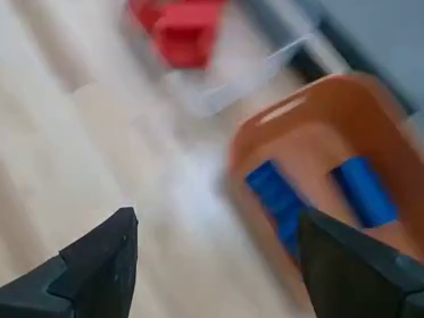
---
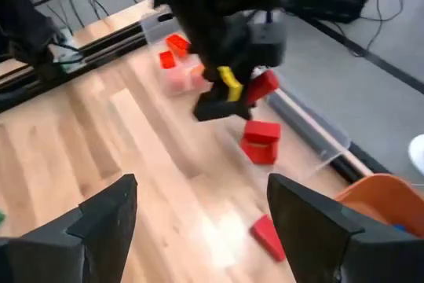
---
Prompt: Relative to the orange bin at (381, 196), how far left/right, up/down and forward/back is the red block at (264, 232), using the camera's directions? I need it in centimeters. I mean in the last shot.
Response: left: 16.7 centimetres, down: 5.2 centimetres, forward: 0.7 centimetres

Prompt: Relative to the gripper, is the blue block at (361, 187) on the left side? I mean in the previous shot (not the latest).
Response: no

